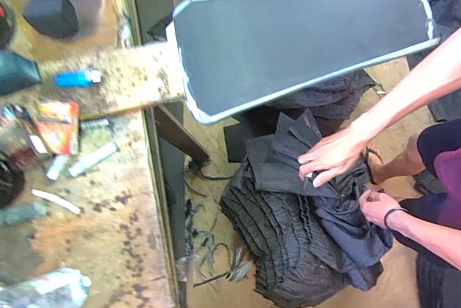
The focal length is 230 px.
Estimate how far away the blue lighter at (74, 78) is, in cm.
41.9
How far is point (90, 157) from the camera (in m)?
0.40
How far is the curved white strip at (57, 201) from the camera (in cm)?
38.8
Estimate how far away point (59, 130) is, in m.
0.38
